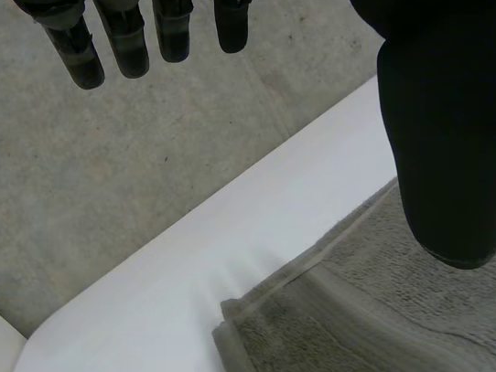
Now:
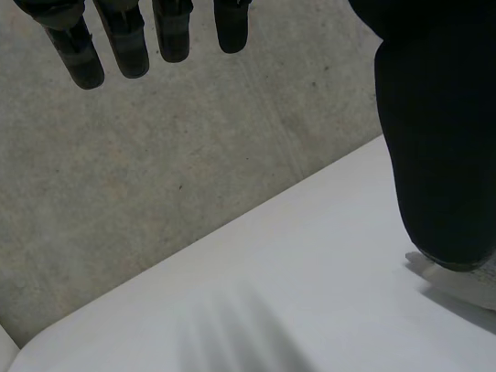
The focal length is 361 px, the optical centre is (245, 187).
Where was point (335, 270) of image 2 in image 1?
[331, 218]
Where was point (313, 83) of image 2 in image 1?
[289, 36]
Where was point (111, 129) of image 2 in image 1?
[85, 106]
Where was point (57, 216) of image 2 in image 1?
[43, 203]
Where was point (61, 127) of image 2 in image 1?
[33, 110]
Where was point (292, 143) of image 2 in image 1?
[275, 102]
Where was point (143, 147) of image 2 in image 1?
[121, 122]
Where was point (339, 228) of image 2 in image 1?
[330, 178]
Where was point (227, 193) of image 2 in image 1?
[214, 160]
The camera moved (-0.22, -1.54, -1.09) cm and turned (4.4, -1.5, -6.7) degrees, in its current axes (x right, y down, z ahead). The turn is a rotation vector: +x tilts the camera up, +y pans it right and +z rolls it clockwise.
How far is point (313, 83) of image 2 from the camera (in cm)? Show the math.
Match in image 1: (289, 36)
Lens distortion: small
With the camera's turn undone = (289, 36) rotated by (-4.4, 1.5, 6.7) degrees = (313, 74)
Parallax in y = 74 − 83 = -9 px, too small to triangulate
Depth by eye ≈ 66.8 cm
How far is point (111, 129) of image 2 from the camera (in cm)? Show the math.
Match in image 1: (85, 106)
Lens distortion: small
With the camera's turn undone = (85, 106) rotated by (-4.4, 1.5, 6.7) degrees = (107, 118)
Parallax in y = 118 − 129 = -11 px
Pixels from centre = 118 − 187 = -69 px
Depth = (focal length × move down − pixels from centre × move ahead) ÷ parallax = (361 × (-1.54) − (-69) × (-1.09)) ÷ (-11) = (-555.94 − 75.21) ÷ (-11) = -631.15 ÷ (-11) = 57.4 cm
